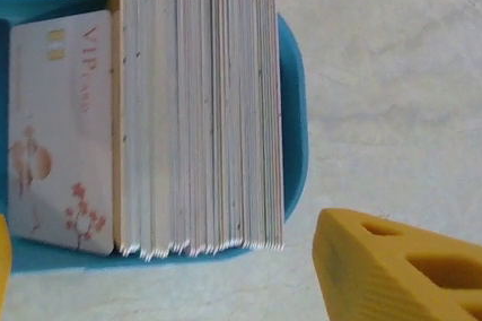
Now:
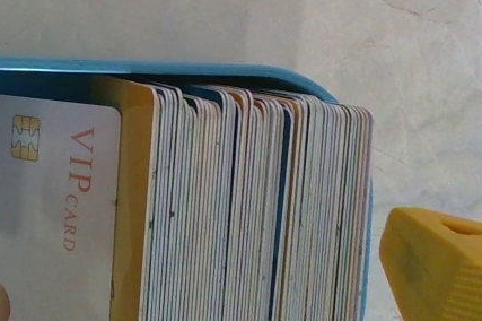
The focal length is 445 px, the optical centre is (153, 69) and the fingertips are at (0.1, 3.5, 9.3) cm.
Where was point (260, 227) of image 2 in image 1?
[199, 65]
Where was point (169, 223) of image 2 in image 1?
[136, 60]
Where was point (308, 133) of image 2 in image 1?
[228, 5]
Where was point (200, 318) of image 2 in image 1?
[163, 124]
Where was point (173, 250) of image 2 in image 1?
[141, 78]
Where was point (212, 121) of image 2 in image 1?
out of view
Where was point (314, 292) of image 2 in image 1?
[246, 115]
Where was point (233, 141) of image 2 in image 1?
[174, 10]
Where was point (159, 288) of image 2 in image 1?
[133, 104]
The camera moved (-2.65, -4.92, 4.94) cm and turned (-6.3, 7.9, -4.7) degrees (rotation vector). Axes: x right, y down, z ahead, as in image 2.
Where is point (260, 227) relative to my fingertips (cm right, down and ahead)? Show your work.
In image 1: (199, 65)
Lens distortion: small
With the camera's turn undone = (199, 65) rotated by (6.3, -7.9, 4.7) degrees = (140, 17)
Parallax in y = 17 − 227 = -210 px
Pixels from centre = 17 − 69 = -52 px
Depth = (focal length × move down − pixels from centre × move ahead) ÷ parallax = (445 × (-4.92) − (-52) × 4.94) ÷ (-210) = (-2189.4 − (-256.88)) ÷ (-210) = -1932.52 ÷ (-210) = 9.2 cm
Right of the camera = (x − centre x) × depth ÷ focal length = (260 − 153) × 9.2 ÷ 445 = 2.2 cm
Down from the camera = (y − centre y) × depth ÷ focal length = (227 − 69) × 9.2 ÷ 445 = 3.3 cm
From the fingertips = (right, down, depth) − fingertips = (2.2, 3.3, 9.2) − (0.1, 3.5, 9.3) = (2.1, -0.2, -0.1) cm
Would closing now pinch that exact spot? maybe
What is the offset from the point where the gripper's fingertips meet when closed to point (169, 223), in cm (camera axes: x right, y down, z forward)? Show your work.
In image 1: (136, 60)
Lens distortion: small
With the camera's turn undone = (136, 60) rotated by (6.3, -7.9, 4.7) degrees = (76, 6)
Parallax in y = 6 − 223 = -217 px
Pixels from centre = 6 − 69 = -63 px
Depth = (focal length × move down − pixels from centre × move ahead) ÷ parallax = (445 × (-4.92) − (-63) × 4.94) ÷ (-217) = (-2189.4 − (-311.22)) ÷ (-217) = -1878.18 ÷ (-217) = 8.7 cm
Right of the camera = (x − centre x) × depth ÷ focal length = (169 − 153) × 8.7 ÷ 445 = 0.3 cm
Down from the camera = (y − centre y) × depth ÷ focal length = (223 − 69) × 8.7 ÷ 445 = 3.0 cm
From the fingertips = (right, down, depth) − fingertips = (0.3, 3.0, 8.7) − (0.1, 3.5, 9.3) = (0.2, -0.5, -0.6) cm
Would closing now pinch that exact spot? yes
